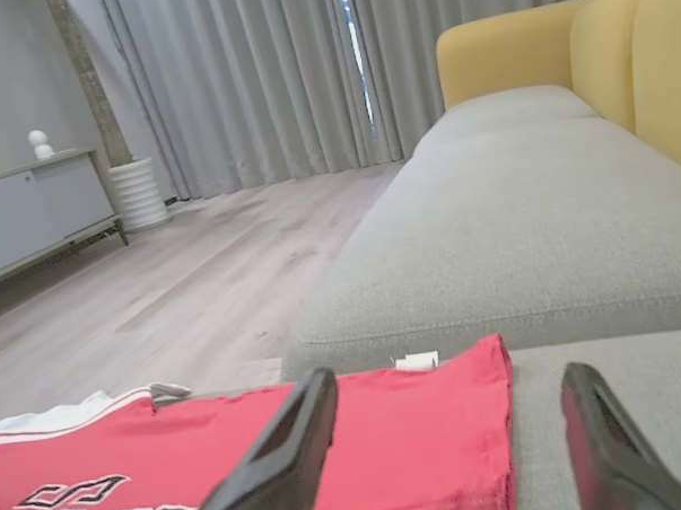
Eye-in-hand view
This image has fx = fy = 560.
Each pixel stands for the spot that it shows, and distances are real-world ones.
How far is pixel (x=202, y=284) away from pixel (x=631, y=493)? around 6.8 ft
How far is pixel (x=191, y=116) away from pixel (x=202, y=27)? around 1.7 ft
How far is pixel (x=242, y=242) away from pixel (x=675, y=69)? around 6.2 ft
How far away does pixel (x=631, y=493) sit from the point where this was shot? around 0.2 ft
Give me the range from the camera to pixel (x=675, y=69). around 3.2 ft
More than 11 ft between the camera and pixel (x=202, y=284)? no
Looking at this photo, what's the depth of pixel (x=202, y=27)? around 12.3 ft
Range to pixel (x=242, y=242)? around 8.3 ft
